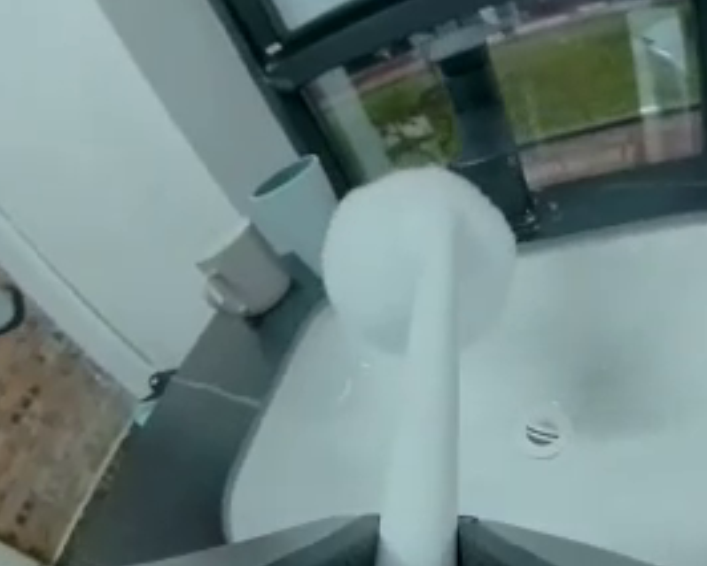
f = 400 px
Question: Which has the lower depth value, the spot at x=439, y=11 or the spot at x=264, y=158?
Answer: The spot at x=439, y=11

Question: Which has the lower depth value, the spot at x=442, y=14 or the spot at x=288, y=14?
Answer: The spot at x=442, y=14

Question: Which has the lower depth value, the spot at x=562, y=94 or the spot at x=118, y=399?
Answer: The spot at x=562, y=94

